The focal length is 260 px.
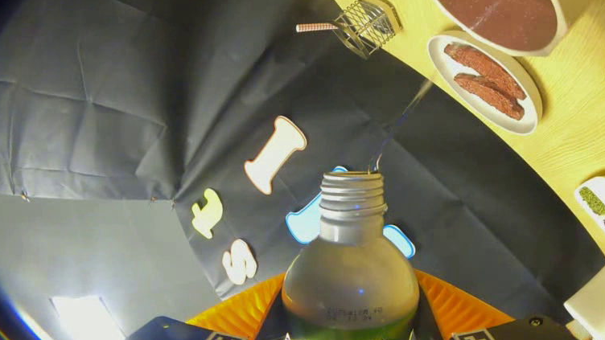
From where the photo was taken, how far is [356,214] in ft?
0.329

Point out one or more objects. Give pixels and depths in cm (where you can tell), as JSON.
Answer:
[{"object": "small oval plate", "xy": [483, 81], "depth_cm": 24.6}, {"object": "bottle", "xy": [350, 303], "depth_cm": 8.8}, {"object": "desk", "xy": [601, 134]}]

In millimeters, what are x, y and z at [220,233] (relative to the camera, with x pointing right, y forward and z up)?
(-370, 1093, -313)

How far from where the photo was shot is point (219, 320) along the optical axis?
3.52 inches

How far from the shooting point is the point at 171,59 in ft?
2.291

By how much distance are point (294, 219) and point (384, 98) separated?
19.03 inches

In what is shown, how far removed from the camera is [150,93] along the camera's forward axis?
2.537 ft

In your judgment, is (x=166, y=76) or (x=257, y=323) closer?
(x=257, y=323)

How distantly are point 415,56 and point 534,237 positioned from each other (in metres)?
0.498

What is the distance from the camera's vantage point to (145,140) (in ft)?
3.107

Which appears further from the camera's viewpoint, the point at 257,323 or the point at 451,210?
the point at 451,210

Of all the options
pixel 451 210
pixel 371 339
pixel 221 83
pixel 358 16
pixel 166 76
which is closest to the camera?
pixel 371 339

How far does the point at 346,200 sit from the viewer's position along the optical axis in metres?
0.101

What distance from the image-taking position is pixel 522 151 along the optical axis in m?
0.319

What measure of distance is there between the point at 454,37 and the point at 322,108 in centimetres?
57.1

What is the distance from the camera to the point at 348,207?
10.1 cm

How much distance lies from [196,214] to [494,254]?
1.242m

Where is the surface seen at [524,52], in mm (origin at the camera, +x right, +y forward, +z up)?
(95, 74, 62)
